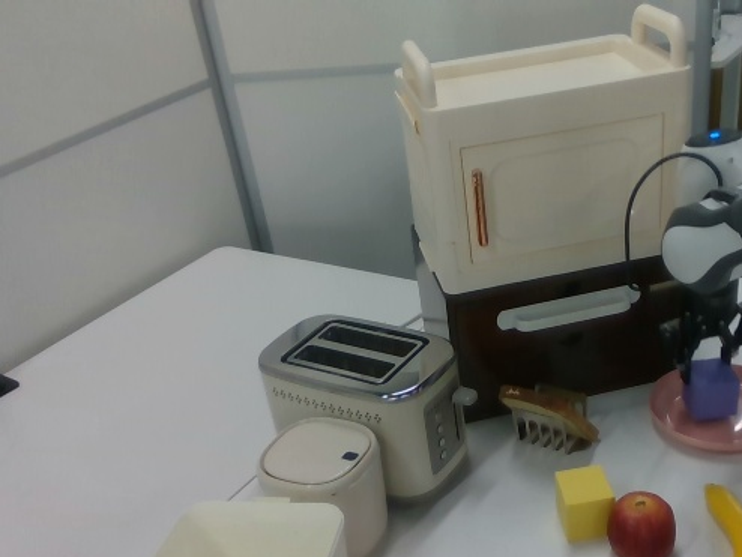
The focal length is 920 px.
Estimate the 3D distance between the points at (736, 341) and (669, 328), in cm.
10.9
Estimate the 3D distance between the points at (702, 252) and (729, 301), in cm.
21.3
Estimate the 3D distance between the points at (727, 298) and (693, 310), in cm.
4.6
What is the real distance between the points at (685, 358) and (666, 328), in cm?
6.0
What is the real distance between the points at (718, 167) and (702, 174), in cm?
2.1
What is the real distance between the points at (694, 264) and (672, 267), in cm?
3.8
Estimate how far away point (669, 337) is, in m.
1.21
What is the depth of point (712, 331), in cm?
122.4
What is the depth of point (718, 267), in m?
0.98
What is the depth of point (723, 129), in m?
1.08
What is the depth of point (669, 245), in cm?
101.2
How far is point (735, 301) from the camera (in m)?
1.18
